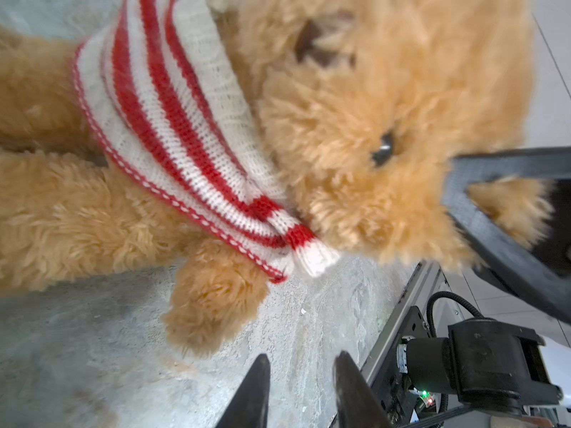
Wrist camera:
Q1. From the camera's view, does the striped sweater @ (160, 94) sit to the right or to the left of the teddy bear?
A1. Left.

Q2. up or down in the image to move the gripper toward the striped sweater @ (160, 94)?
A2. Up.

